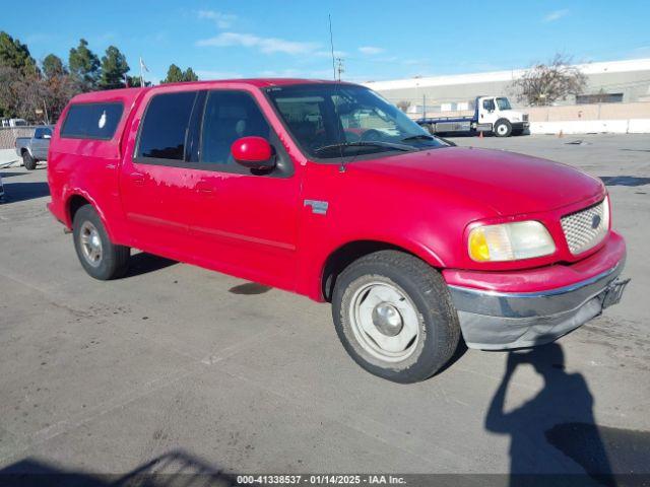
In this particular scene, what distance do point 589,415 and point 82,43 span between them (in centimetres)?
7291

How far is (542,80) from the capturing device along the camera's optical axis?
5734cm

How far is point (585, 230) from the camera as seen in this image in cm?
321

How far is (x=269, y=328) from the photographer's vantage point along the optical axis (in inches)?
169

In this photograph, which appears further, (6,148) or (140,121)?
(6,148)

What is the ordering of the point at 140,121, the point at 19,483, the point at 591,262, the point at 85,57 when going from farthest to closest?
the point at 85,57
the point at 140,121
the point at 591,262
the point at 19,483

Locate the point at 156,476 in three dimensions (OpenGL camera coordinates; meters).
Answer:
(-0.82, -1.14, -2.59)

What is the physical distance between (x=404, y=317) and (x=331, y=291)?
2.26 ft

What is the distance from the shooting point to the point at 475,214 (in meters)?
2.83

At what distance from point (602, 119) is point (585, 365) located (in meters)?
36.3

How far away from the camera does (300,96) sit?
4.07 m

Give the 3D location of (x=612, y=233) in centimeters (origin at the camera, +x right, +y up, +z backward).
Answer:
(200, 7, -368)

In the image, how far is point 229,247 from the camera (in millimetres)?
4133

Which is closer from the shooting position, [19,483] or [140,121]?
[19,483]

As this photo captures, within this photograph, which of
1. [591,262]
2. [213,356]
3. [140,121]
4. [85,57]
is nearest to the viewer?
[591,262]

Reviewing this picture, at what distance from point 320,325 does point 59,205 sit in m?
3.47

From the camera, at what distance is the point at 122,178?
490 centimetres

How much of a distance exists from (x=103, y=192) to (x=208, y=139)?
161 cm

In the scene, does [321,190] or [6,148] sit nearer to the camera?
[321,190]

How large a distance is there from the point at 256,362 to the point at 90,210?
9.72 feet

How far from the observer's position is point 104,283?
222 inches

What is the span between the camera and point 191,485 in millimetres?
2520

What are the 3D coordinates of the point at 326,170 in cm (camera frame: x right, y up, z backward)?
(1, 47, -344)
